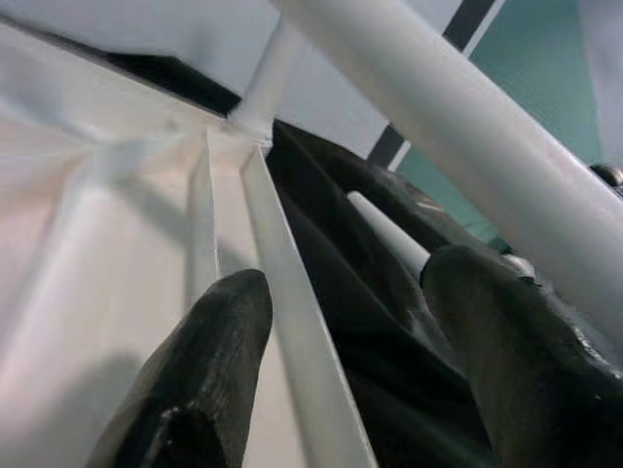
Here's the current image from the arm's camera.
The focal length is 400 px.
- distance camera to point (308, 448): 13.1 cm
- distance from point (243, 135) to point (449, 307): 30.7 cm
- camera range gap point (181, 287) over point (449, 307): 8.3 cm
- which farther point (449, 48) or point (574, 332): point (449, 48)
